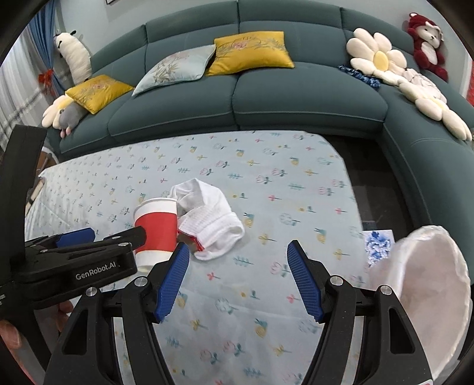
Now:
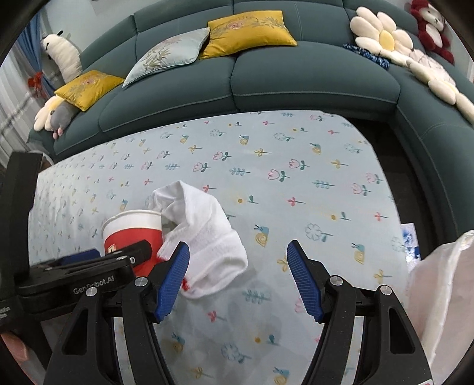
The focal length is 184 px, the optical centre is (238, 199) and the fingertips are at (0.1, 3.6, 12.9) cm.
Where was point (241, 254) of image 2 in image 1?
[240, 225]
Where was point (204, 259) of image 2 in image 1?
[213, 230]
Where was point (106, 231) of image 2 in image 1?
[136, 214]
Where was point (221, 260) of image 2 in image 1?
[226, 229]
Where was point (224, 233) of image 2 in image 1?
[227, 213]
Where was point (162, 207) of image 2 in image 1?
[178, 198]
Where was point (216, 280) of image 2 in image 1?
[222, 245]
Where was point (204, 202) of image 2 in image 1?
[213, 191]
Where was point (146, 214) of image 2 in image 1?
[168, 201]
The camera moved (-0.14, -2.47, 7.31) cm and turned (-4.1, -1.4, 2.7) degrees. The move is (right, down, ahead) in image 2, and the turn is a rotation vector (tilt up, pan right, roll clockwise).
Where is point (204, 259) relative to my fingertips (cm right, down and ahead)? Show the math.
Match in image 1: (213, 230)
Lens distortion: too large to triangulate
Estimated depth ≈ 14.4 cm
Right of the camera ≈ -2.7 cm
Down from the camera ≈ 5.0 cm
Offset = (right, down, depth) - fingertips = (-2.7, 5.0, 14.4) - (0.1, 3.6, 12.9) = (-2.8, 1.4, 1.5) cm
Between the fingers? maybe
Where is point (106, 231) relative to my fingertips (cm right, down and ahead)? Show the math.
Match in image 1: (136, 214)
Lens distortion: too large to triangulate
Estimated depth ≈ 15.0 cm
Right of the camera ≈ -13.3 cm
Down from the camera ≈ 3.3 cm
Offset = (right, down, depth) - fingertips = (-13.3, 3.3, 15.0) - (0.1, 3.6, 12.9) = (-13.4, -0.3, 2.1) cm
Between the fingers? no
